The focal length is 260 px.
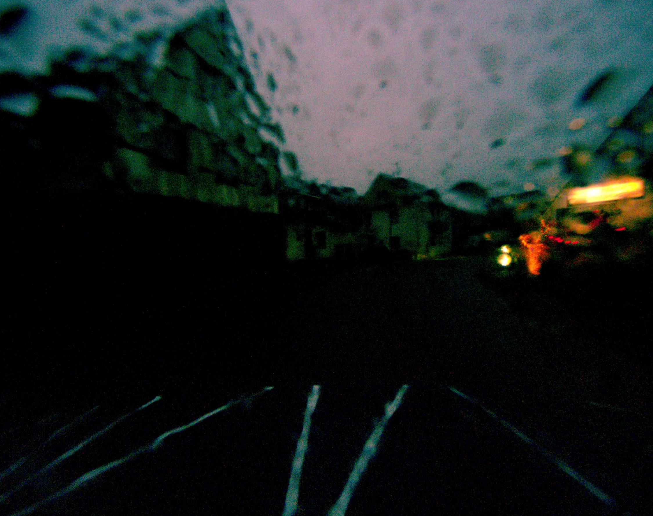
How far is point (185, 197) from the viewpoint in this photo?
6517mm

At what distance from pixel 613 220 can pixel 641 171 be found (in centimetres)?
198

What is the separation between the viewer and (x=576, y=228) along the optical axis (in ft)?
40.6

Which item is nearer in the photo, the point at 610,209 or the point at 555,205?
the point at 610,209

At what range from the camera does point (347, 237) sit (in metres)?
26.4

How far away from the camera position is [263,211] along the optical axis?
9909 mm

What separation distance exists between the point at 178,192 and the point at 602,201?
53.5 ft

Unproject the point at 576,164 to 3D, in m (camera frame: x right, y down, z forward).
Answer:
(10.99, -4.13, 12.00)

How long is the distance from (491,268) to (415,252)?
42.0ft

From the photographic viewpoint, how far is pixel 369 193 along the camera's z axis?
114ft

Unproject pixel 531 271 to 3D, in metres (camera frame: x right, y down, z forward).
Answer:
(11.49, 0.73, 15.28)

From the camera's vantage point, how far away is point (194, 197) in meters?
6.77

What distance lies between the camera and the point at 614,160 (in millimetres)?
11218

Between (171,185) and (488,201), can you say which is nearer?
(171,185)

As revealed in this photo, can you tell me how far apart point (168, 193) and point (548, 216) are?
52.9 feet

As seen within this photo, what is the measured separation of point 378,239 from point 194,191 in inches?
1159

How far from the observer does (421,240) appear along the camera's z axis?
3101 centimetres

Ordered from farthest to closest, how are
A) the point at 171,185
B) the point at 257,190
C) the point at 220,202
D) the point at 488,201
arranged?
the point at 488,201, the point at 257,190, the point at 220,202, the point at 171,185

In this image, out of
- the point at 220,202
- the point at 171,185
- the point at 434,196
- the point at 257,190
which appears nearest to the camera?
the point at 171,185

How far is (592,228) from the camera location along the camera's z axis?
469 inches

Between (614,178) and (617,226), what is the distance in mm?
1943

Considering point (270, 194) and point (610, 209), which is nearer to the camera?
point (270, 194)

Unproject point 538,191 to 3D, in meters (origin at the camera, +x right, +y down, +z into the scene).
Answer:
(35.56, -11.29, 45.59)
